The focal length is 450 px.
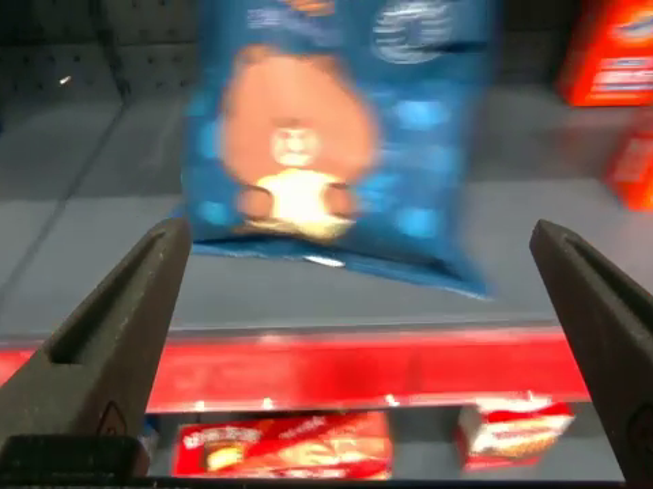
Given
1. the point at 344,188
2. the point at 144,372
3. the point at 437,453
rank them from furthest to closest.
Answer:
the point at 437,453
the point at 344,188
the point at 144,372

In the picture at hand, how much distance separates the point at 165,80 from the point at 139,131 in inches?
2.36

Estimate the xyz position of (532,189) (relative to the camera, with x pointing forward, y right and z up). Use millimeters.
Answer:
(303, 140, 38)

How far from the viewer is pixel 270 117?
8.12 inches

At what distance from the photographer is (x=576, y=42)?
1.216ft

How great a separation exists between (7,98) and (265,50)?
33.9cm

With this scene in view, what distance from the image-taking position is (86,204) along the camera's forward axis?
0.306 meters

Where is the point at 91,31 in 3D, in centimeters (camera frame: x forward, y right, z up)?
(37.0, -19.3, 17.6)

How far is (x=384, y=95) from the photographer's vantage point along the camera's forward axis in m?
0.219

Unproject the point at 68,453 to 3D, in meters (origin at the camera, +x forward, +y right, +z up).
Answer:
(0.061, -0.035, -0.028)

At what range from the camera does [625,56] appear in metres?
0.352

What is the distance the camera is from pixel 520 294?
240 millimetres

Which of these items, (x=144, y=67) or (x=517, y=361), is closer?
(x=517, y=361)

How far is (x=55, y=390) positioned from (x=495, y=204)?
0.274 meters

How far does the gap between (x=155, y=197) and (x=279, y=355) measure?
0.498ft

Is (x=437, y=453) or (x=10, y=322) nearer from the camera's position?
(x=10, y=322)

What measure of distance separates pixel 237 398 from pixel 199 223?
3.75 inches

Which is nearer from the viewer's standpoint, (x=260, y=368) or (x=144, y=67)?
(x=260, y=368)

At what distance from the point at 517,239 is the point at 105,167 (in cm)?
29.4

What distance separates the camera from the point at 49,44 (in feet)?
1.238

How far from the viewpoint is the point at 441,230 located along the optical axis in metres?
0.230

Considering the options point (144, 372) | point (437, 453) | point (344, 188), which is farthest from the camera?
point (437, 453)

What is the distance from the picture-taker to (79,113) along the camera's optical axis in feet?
1.303
